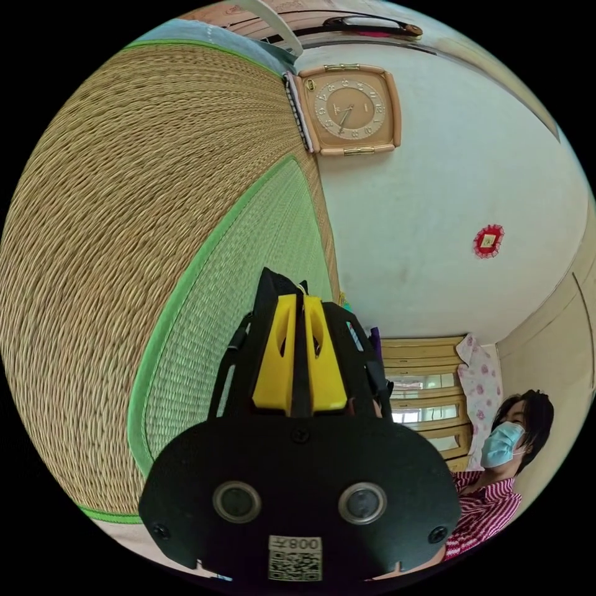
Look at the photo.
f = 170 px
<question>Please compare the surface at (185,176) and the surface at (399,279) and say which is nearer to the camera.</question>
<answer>surface at (185,176)</answer>
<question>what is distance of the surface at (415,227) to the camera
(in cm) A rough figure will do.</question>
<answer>63</answer>
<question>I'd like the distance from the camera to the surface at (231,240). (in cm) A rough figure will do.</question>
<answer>15</answer>
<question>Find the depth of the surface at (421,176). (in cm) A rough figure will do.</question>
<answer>44</answer>
